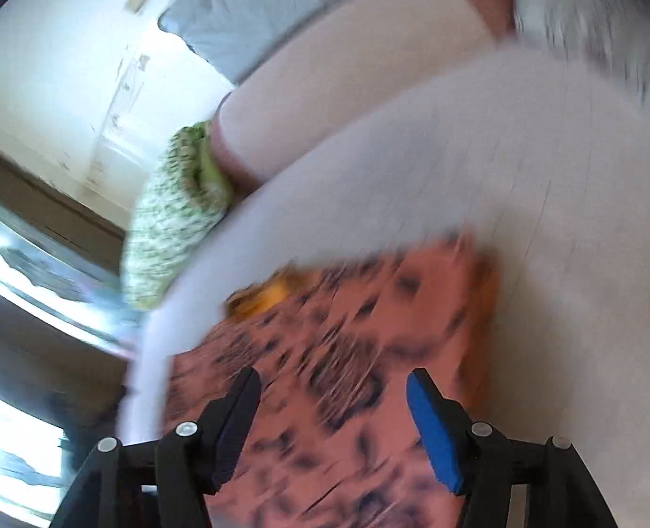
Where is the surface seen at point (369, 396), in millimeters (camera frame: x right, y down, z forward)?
(31, 91, 185)

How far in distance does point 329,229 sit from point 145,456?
34.8 cm

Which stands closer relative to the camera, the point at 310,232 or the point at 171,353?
the point at 310,232

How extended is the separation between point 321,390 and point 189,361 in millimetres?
287

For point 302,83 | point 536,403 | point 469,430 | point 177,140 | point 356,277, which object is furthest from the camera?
point 177,140

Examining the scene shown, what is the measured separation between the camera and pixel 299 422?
0.211 m

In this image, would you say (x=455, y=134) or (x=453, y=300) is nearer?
(x=453, y=300)

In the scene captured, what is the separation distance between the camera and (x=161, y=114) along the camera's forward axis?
2.701 ft

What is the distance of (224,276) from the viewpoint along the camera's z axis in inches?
20.79

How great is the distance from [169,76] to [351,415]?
3.401 feet

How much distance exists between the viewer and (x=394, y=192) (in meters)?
0.329

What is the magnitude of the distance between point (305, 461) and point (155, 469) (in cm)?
17.1

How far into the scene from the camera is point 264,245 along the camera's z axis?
1.572 ft

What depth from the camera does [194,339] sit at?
49.8 centimetres

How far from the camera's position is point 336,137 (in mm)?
547

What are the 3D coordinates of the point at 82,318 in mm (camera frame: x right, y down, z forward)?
(-1072, 210, 929)

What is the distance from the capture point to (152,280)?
73.7 centimetres

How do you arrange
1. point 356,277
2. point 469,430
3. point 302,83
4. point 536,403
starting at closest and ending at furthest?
1. point 469,430
2. point 536,403
3. point 356,277
4. point 302,83

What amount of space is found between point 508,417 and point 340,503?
0.415 feet

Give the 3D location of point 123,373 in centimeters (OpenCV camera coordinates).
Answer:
(-89.4, 46.0, 98.5)

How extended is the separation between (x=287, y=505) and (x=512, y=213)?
0.297 metres

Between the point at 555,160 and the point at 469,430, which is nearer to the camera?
the point at 469,430

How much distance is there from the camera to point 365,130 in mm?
487
